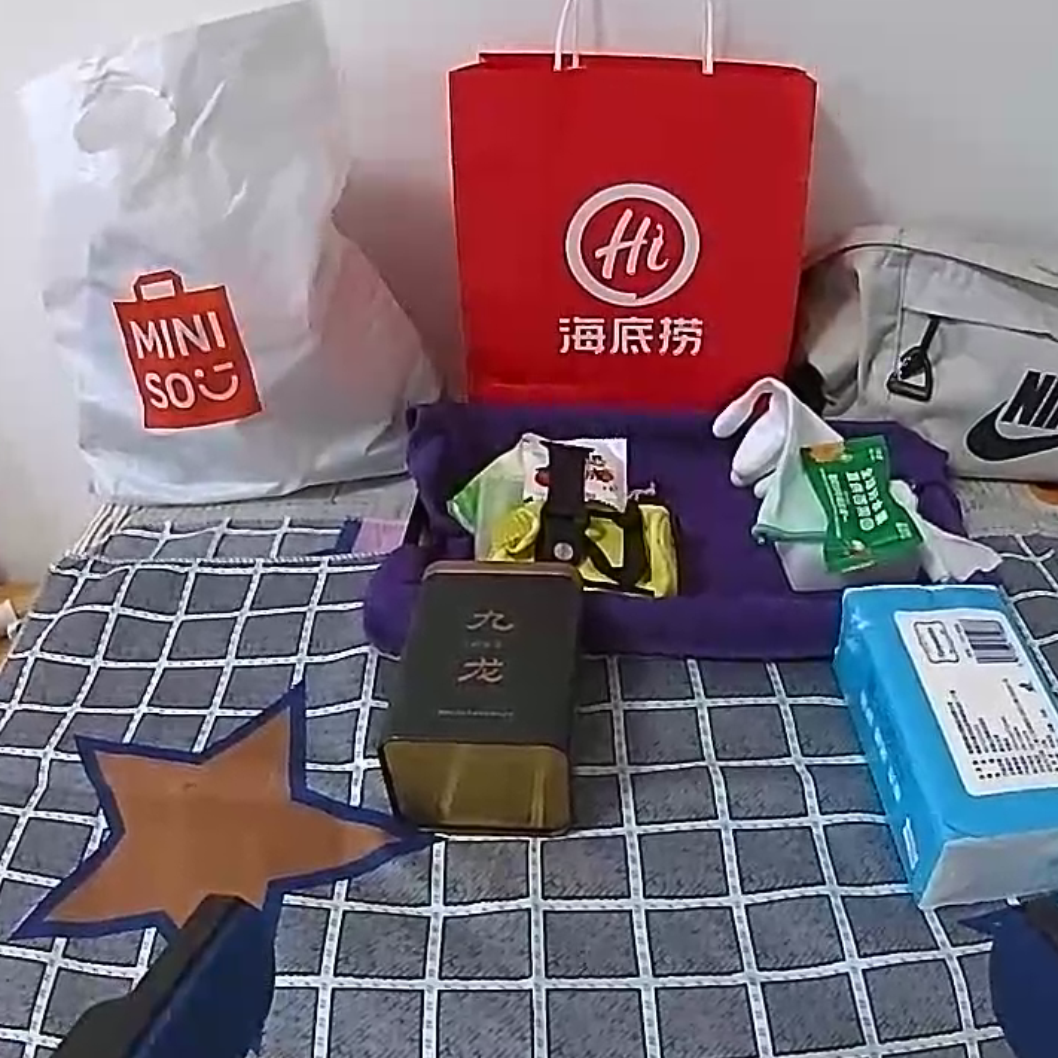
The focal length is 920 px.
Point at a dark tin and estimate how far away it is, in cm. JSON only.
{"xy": [484, 695], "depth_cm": 37.9}
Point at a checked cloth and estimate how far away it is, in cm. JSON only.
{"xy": [649, 959], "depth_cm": 36.0}
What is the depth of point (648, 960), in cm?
35.9
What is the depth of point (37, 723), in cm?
41.8
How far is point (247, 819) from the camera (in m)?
0.394
